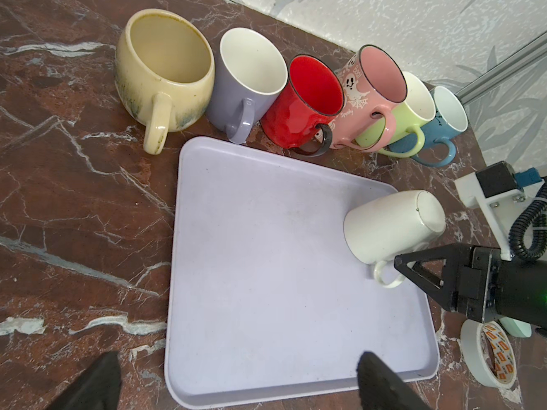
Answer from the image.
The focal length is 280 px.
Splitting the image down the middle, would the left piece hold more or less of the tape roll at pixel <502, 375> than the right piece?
less

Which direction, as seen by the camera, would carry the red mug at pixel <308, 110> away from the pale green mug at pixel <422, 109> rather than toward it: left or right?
left

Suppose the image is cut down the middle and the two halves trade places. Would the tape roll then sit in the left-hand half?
yes

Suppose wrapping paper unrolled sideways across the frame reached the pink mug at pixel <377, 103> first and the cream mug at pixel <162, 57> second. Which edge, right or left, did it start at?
right

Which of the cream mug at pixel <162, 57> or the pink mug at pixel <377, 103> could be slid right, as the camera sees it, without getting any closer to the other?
the pink mug

